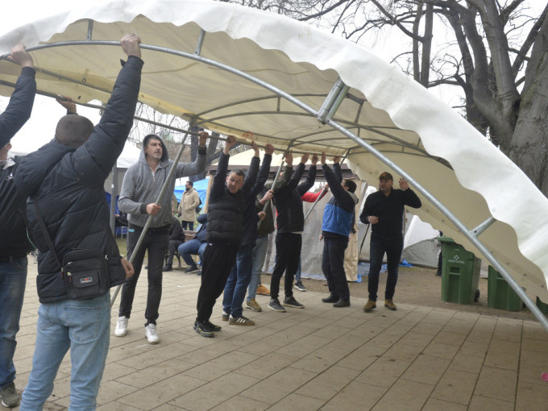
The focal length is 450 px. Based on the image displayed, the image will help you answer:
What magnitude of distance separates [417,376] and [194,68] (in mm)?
3539

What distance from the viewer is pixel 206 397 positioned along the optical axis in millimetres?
3520

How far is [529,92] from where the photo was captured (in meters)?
6.19

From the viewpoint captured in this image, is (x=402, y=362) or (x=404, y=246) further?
(x=404, y=246)

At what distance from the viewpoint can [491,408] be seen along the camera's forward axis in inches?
141

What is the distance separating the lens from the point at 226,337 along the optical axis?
5.19 m

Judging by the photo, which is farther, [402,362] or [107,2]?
[402,362]

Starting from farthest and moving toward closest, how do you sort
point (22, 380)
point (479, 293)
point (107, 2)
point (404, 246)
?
point (404, 246) > point (479, 293) > point (22, 380) > point (107, 2)

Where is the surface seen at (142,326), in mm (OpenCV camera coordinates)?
(-1591, 1465, 5418)

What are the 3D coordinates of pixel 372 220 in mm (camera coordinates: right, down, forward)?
(1494, 226, 6824)

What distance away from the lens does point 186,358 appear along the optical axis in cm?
441

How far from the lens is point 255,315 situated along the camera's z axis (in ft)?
20.9

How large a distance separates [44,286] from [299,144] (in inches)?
201

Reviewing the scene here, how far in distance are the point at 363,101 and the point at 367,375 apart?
8.19ft

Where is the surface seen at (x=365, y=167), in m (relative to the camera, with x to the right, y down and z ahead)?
(1.52, -0.64, 7.48)

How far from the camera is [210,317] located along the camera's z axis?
239 inches

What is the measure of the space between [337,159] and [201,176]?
1555cm

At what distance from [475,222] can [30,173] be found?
4.44 meters

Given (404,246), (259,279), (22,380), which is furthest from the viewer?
(404,246)

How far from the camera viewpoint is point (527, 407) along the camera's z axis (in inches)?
144

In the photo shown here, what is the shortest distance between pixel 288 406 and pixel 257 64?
107 inches

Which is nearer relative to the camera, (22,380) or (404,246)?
(22,380)

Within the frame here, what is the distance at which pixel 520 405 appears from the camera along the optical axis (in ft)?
12.0
